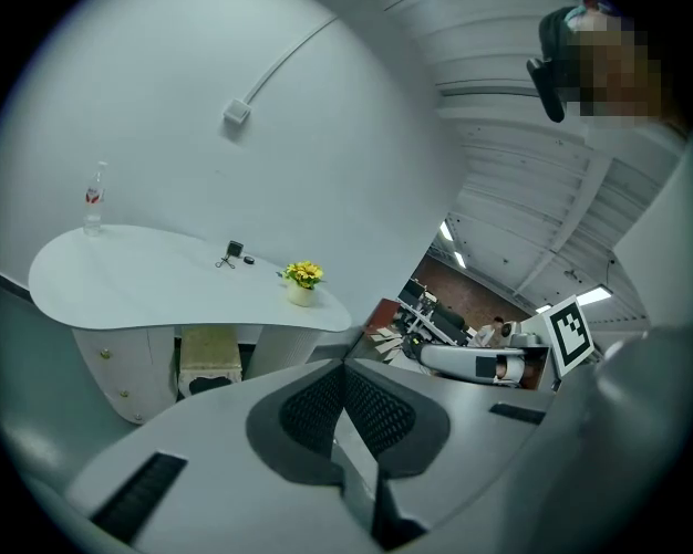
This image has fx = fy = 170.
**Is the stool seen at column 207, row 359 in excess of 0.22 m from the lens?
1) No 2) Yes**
2) Yes

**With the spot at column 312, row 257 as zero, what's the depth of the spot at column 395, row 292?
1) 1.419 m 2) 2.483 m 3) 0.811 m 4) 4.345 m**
3) 0.811 m

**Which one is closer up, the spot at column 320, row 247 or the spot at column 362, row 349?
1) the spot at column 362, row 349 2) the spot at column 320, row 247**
2) the spot at column 320, row 247

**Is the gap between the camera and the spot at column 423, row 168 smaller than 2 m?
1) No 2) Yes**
2) Yes

